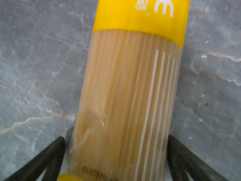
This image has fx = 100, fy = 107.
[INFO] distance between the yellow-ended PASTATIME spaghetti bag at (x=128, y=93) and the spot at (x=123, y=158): 4.1 cm
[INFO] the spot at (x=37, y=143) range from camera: 9.7 cm
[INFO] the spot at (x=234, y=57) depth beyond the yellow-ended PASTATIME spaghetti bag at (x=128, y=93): 3.6 cm
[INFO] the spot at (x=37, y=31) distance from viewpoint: 10.2 cm
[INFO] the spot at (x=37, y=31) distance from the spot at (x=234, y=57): 20.8 cm
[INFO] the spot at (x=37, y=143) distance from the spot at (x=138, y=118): 10.2 cm
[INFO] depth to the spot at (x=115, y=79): 7.3 cm
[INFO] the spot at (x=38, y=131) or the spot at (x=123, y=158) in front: the spot at (x=123, y=158)
